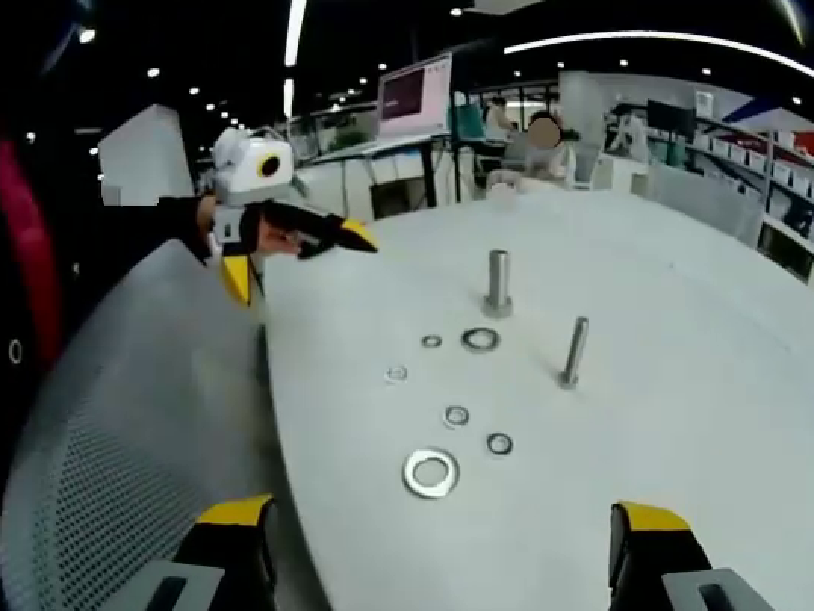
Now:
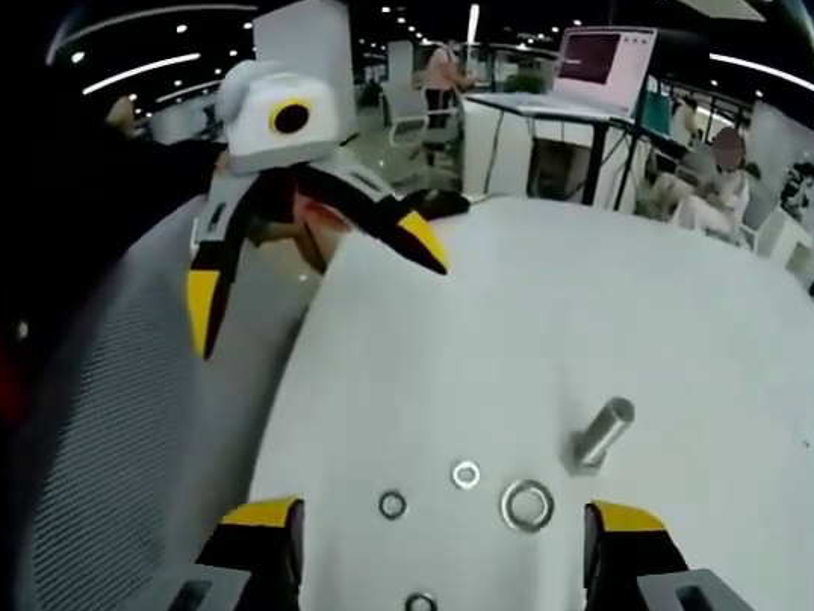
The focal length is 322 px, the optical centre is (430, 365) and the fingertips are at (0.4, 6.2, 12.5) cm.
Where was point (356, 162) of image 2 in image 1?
[301, 198]
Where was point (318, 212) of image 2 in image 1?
[274, 239]
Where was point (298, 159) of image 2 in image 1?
[268, 196]
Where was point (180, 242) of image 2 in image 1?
[178, 263]
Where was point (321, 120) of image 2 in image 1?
[286, 167]
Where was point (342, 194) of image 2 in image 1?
[300, 217]
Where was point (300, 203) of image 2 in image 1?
[263, 234]
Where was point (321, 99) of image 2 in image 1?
[285, 152]
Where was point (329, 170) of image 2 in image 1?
[288, 202]
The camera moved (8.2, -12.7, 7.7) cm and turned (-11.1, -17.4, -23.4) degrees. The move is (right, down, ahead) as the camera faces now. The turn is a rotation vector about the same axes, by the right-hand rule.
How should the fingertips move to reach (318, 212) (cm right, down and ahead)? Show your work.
Match in image 1: (274, 239)
Lens distortion: too large to triangulate
Depth ≈ 24.0 cm
Right of the camera ≈ -9.6 cm
Down from the camera ≈ -13.1 cm
Offset = (right, down, depth) − fingertips = (-9.6, -13.1, 24.0) − (0.4, 6.2, 12.5) = (-10.0, -19.3, 11.5) cm
Is that point where the fingertips would close? no
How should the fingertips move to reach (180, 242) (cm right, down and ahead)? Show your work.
Match in image 1: (178, 263)
Lens distortion: noticeable, but triangulation still works here
With the camera's turn undone = (178, 263) rotated by (11.1, 17.4, 23.4) degrees = (356, 141)
Disparity in x = 356 − 180 = 176 px
Pixels from centre = 356 − 430 = -74 px
Depth = (focal length × move right − pixels from centre × move ahead) / disparity = (322 × 8.2 − (-74) × 7.7) / 176 = (2640.4 − (-569.8)) / 176 = 3210.2 / 176 = 18.2 cm
Right of the camera ≈ -19.7 cm
Down from the camera ≈ -9.7 cm
Offset = (right, down, depth) − fingertips = (-19.7, -9.7, 18.2) − (0.4, 6.2, 12.5) = (-20.1, -15.9, 5.7) cm
Is that point where the fingertips would close? no
